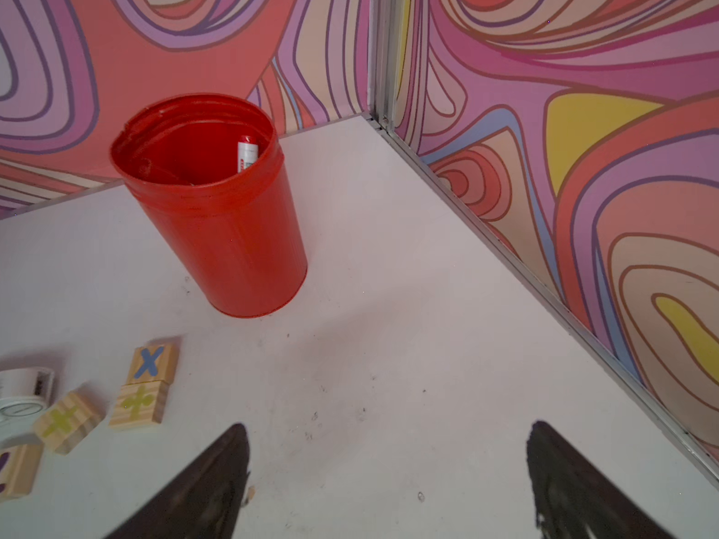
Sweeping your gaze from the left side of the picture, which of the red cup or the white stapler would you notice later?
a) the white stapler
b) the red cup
b
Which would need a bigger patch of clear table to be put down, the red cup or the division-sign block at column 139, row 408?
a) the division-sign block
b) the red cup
b
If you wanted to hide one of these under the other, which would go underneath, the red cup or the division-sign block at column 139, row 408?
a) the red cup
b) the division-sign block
b
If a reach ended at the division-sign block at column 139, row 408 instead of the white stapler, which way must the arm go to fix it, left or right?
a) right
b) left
b
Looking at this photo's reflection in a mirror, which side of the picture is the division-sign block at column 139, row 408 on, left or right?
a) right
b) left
a
